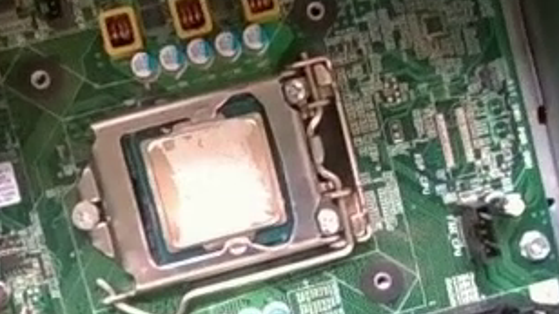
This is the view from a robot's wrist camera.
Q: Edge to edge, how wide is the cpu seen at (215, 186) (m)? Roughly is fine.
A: roughly 0.03 m
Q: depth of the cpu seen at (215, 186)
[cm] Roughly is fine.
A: roughly 19 cm
